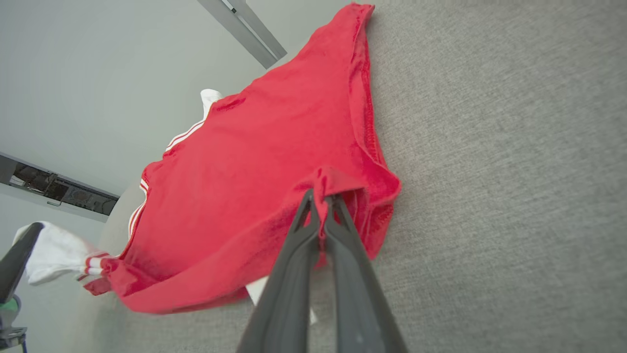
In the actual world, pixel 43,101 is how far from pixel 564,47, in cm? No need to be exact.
About 111 cm.
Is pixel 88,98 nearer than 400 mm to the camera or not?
No.
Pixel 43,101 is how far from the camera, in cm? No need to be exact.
About 68 cm.
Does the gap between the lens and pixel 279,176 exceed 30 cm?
No.
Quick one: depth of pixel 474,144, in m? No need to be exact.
About 0.13 m.
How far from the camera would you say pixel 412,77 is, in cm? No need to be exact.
About 18 cm.
